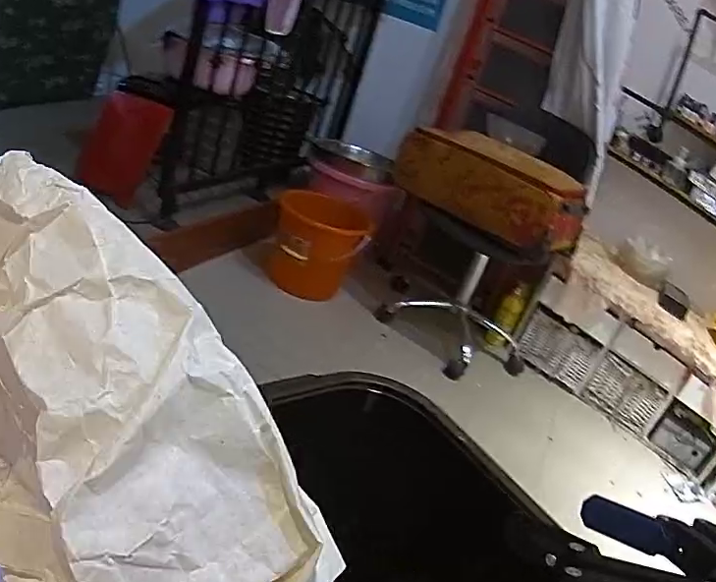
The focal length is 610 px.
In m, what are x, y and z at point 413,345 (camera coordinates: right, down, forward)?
(0.174, 0.166, 1.898)

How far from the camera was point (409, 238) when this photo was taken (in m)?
2.311

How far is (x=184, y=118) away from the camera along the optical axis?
1.568 meters

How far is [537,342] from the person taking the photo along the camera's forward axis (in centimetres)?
205.1

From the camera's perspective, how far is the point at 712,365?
1747 millimetres

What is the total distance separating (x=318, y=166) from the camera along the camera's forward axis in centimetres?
211.7

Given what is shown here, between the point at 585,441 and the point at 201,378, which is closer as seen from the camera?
the point at 201,378

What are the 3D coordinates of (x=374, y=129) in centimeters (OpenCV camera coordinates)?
(9.4, -67.7, 248.4)

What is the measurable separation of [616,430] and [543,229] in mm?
825

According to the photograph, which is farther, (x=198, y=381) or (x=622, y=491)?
(x=622, y=491)

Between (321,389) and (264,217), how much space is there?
1758mm

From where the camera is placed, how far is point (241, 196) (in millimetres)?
2094

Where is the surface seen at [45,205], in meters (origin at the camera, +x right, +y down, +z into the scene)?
(-0.059, -0.019, 0.106)

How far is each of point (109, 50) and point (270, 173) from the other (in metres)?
1.356

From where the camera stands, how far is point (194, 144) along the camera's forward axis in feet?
5.766

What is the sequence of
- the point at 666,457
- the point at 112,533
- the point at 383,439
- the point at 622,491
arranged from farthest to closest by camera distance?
the point at 666,457 > the point at 622,491 > the point at 383,439 > the point at 112,533

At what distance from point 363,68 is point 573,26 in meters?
0.928

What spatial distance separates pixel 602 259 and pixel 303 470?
1.842 m

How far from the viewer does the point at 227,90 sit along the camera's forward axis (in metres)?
1.692

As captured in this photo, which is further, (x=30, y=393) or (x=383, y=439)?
(x=383, y=439)

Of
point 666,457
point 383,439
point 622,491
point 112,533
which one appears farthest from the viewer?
point 666,457

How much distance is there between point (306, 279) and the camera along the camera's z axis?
6.175 ft

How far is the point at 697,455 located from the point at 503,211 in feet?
3.715
